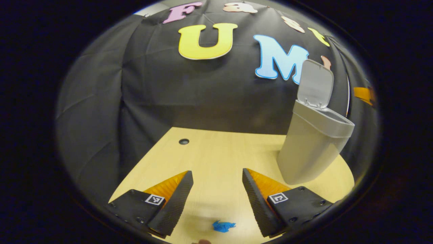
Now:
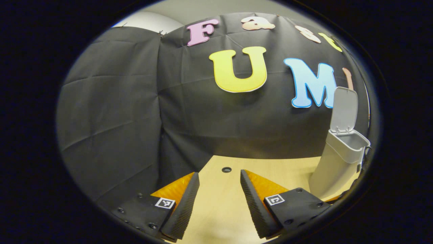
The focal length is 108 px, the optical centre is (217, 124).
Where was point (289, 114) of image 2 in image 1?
[252, 84]
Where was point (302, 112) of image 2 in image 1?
[266, 82]
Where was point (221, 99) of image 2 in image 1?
[181, 68]
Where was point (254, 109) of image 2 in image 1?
[214, 76]
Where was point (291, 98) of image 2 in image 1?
[255, 68]
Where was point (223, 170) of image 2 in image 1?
[180, 142]
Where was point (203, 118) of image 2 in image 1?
[161, 87]
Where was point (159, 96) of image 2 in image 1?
[123, 69]
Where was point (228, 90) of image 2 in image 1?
[189, 57]
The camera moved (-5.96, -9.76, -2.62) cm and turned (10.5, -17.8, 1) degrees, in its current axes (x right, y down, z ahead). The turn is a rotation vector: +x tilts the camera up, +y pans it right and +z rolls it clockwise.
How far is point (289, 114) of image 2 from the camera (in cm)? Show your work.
Match in image 1: (252, 84)
Lens distortion: too large to triangulate
Depth: about 52.1 cm
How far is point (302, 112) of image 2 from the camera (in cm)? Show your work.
Match in image 1: (266, 82)
Lens distortion: too large to triangulate
Depth: about 48.2 cm
